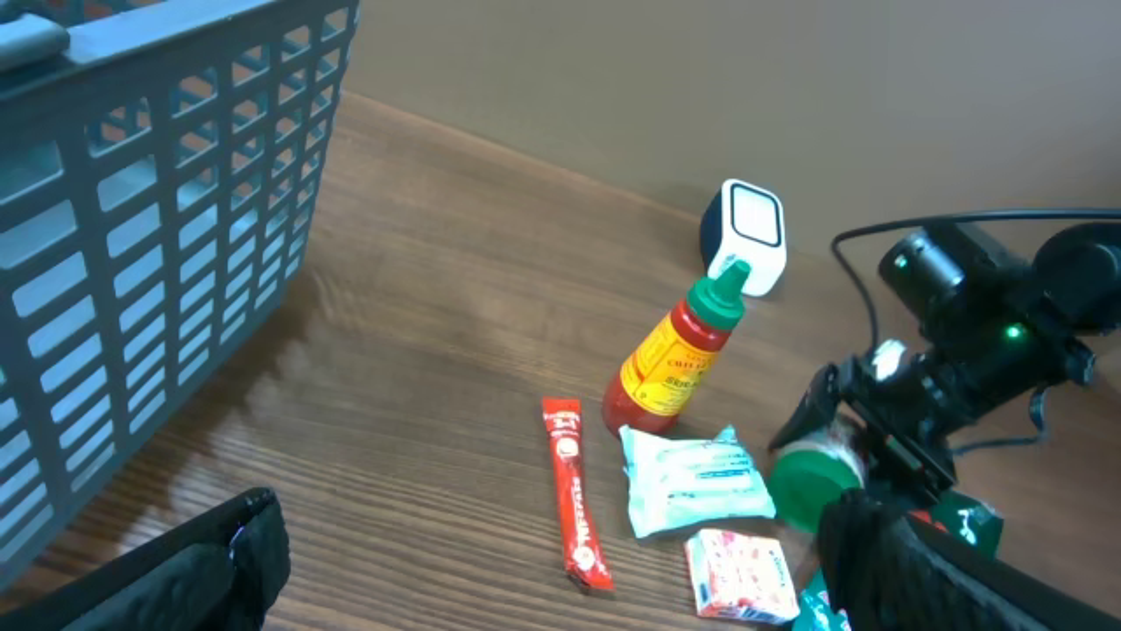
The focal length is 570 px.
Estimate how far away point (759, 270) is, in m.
0.689
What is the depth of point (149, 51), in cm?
16.5
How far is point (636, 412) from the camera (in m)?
0.456
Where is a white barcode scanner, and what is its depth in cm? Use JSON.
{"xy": [741, 225], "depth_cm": 69.1}
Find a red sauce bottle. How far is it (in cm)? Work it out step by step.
Position in the image: (655, 382)
Edge pixels: (653, 331), (709, 366)
Size in the image = √((709 - 653)² + (366 - 331)²) = 66 px
True size ≈ 4.9 cm
Depth = focal length × true size / size in the image = 570 × 4.9 / 66 = 42.3 cm
